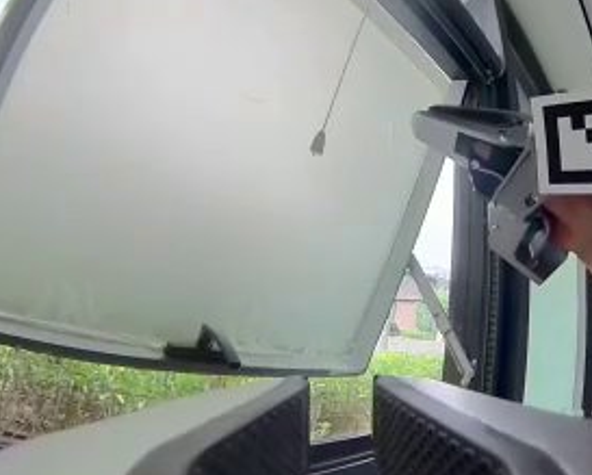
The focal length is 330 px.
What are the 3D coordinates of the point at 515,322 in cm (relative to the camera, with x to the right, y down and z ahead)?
(40.4, 16.4, 52.1)

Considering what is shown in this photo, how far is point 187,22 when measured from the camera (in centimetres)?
42.3

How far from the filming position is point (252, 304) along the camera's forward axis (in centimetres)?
59.2

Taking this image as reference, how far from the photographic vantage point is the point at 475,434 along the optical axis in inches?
2.56

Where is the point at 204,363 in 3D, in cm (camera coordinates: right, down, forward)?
(-15.4, 21.0, 52.9)

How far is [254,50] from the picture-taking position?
1.589 ft

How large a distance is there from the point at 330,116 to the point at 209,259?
1.107 feet

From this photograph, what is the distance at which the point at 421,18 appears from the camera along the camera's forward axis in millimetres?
561

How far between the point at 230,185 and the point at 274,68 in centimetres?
20.9

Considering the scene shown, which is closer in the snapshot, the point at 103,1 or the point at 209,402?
the point at 209,402

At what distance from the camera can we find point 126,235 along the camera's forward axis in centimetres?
45.9

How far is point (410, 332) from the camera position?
0.716m

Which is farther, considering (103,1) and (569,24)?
(569,24)

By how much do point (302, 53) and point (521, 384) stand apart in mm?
727

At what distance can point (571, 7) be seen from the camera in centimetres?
92.7

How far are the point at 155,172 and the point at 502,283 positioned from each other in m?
0.627

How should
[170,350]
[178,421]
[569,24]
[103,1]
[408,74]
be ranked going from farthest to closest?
[569,24]
[408,74]
[170,350]
[103,1]
[178,421]

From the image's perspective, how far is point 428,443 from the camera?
0.077 metres

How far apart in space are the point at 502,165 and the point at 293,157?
15.67 inches

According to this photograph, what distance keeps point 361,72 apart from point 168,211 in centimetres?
44.5

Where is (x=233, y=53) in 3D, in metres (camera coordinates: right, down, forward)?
(-0.104, -0.286, 0.469)

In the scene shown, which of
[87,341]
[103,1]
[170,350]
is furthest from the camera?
[170,350]

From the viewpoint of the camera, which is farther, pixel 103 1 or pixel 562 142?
pixel 103 1
